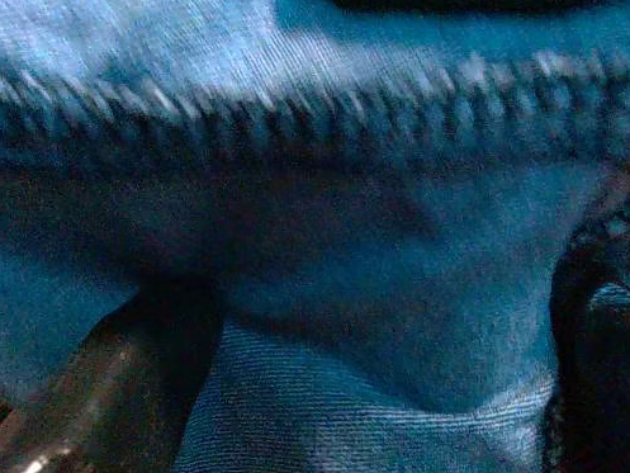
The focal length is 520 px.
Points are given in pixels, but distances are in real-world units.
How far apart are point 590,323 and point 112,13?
0.262 ft

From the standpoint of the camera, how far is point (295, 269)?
0.266 ft

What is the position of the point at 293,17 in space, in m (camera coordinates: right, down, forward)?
(-0.003, -0.027, 0.064)

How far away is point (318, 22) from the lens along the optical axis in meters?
0.06

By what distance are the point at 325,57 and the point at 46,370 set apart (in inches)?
2.93

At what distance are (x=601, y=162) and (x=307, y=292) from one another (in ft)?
0.15

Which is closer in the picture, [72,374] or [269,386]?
[72,374]

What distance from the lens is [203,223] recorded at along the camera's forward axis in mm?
76

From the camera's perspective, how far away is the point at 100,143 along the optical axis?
63 mm

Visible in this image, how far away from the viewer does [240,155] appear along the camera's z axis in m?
0.07

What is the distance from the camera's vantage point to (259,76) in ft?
0.20

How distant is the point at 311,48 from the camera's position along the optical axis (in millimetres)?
62

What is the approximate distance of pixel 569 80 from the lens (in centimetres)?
5.6

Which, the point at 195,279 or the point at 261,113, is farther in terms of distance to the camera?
the point at 195,279

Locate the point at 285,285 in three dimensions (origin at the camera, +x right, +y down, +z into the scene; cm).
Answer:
(-0.5, 0.8, 8.5)

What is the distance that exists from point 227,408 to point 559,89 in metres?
0.07

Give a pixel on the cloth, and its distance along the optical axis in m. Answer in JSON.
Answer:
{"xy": [372, 326], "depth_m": 0.081}
